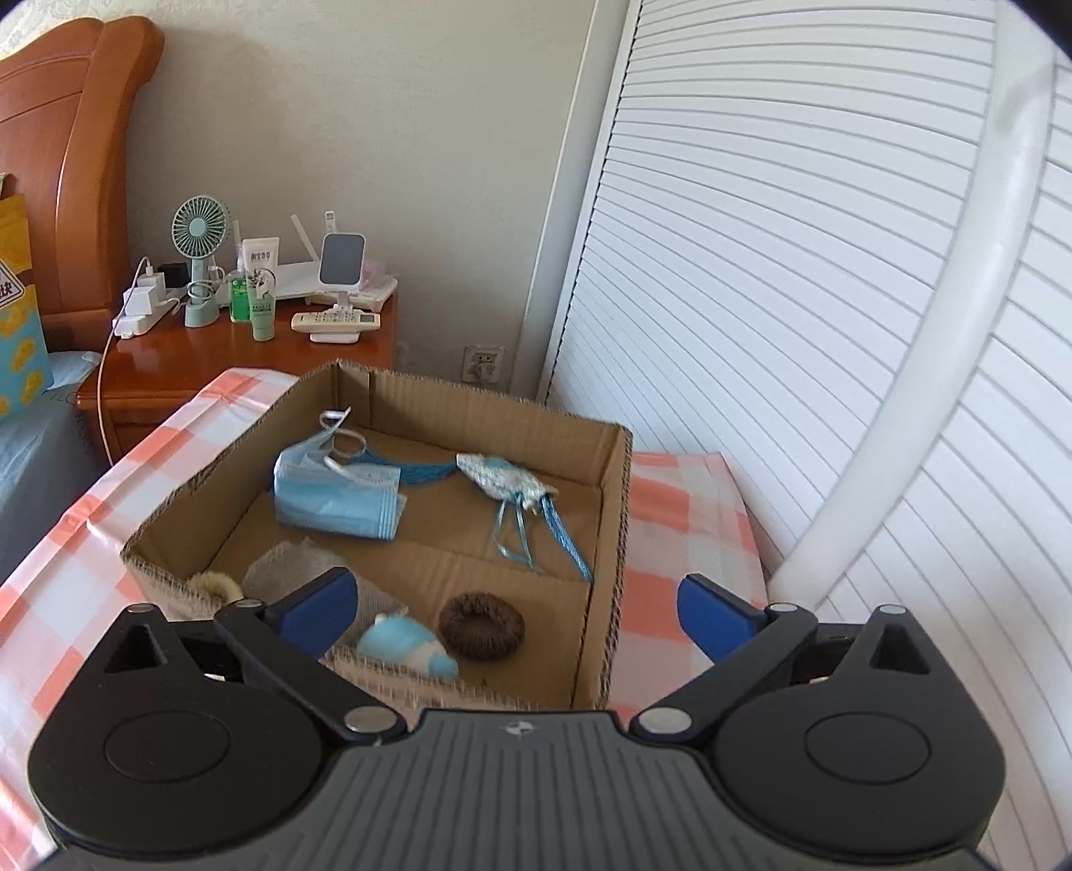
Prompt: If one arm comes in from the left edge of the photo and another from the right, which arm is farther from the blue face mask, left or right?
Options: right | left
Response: right

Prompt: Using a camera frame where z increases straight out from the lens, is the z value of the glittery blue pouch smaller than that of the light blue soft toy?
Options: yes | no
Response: no

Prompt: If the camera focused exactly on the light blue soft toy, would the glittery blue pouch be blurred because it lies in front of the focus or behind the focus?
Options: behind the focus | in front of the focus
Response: behind the focus

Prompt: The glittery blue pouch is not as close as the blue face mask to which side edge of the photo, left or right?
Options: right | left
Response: left

